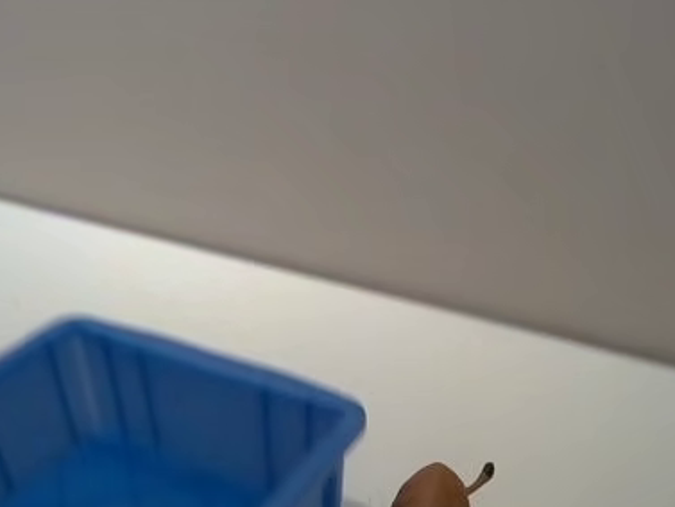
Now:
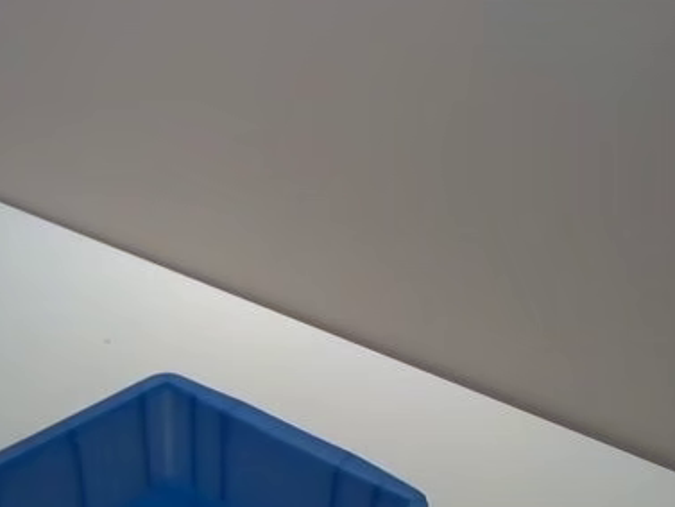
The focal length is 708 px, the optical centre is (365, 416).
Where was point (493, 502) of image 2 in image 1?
[437, 407]
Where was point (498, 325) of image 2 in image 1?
[422, 227]
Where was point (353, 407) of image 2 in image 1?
[284, 333]
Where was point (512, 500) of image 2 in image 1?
[457, 402]
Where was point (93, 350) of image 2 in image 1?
[1, 312]
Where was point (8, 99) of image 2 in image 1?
out of view
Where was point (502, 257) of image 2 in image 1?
[415, 154]
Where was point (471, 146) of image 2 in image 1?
[367, 36]
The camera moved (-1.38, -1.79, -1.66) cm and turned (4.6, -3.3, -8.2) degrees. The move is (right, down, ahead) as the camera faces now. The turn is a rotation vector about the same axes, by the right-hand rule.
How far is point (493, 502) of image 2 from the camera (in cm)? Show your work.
In image 1: (437, 407)
Lens distortion: small
Without the rotation = (437, 407) rotated by (-4.6, 3.3, 8.2) degrees = (475, 477)
Shift in y = 477 − 502 = -25 px
Pixels from centre = 477 − 416 = 61 px
Depth = (focal length × move down − pixels from centre × move ahead) ÷ shift = (708 × (-1.79) − 61 × (-1.66)) ÷ (-25) = (-1267.32 − (-101.26)) ÷ (-25) = -1166.06 ÷ (-25) = 46.6 cm
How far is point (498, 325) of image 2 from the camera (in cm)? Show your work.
In image 1: (422, 227)
Lens distortion: small
Without the rotation = (422, 227) rotated by (-4.6, 3.3, 8.2) degrees = (484, 298)
Shift in y = 298 − 325 = -27 px
Pixels from centre = 298 − 416 = -118 px
Depth = (focal length × move down − pixels from centre × move ahead) ÷ shift = (708 × (-1.79) − (-118) × (-1.66)) ÷ (-27) = (-1267.32 − 195.88) ÷ (-27) = -1463.2 ÷ (-27) = 54.2 cm
